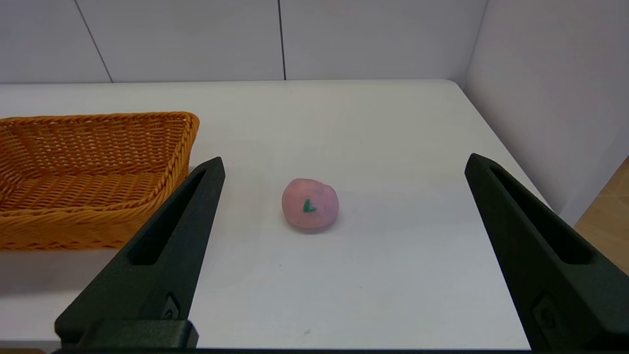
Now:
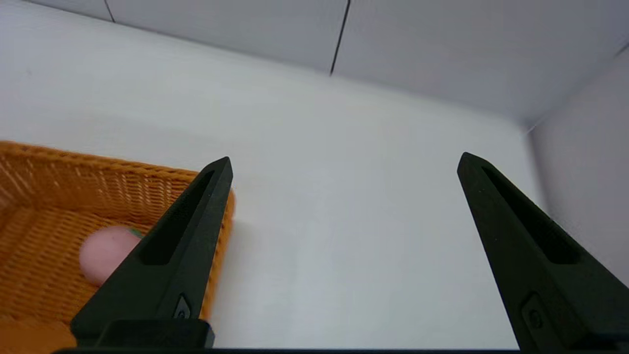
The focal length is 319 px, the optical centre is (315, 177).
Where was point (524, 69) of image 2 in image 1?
[428, 28]
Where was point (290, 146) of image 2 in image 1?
[255, 123]
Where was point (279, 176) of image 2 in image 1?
[246, 141]
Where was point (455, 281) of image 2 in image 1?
[415, 179]
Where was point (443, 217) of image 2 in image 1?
[396, 143]
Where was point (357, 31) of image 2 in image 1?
[294, 34]
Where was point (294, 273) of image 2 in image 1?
[261, 194]
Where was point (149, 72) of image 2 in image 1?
[139, 103]
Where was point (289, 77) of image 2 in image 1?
[253, 89]
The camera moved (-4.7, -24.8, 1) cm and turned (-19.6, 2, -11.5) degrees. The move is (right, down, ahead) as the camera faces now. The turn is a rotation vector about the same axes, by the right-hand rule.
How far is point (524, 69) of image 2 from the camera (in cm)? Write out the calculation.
Match in image 1: (428, 28)
Lens distortion: small
Without the rotation = (428, 28) rotated by (19.6, -2, 11.5) degrees = (488, -98)
Parallax in y = -98 - 69 = -167 px
Pixels from centre = -98 - 177 = -275 px
Depth = (focal length * move down - pixels from centre * move ahead) / parallax = (319 * (-24.8) - (-275) * 1) / (-167) = (-7911.2 - (-275)) / (-167) = -7636.2 / (-167) = 45.7 cm
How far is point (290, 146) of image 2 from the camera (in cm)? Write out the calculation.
Match in image 1: (255, 123)
Lens distortion: small
Without the rotation = (255, 123) rotated by (19.6, -2, 11.5) degrees = (260, -16)
Parallax in y = -16 - 146 = -162 px
Pixels from centre = -16 - 177 = -193 px
Depth = (focal length * move down - pixels from centre * move ahead) / parallax = (319 * (-24.8) - (-193) * 1) / (-162) = (-7911.2 - (-193)) / (-162) = -7718.2 / (-162) = 47.6 cm
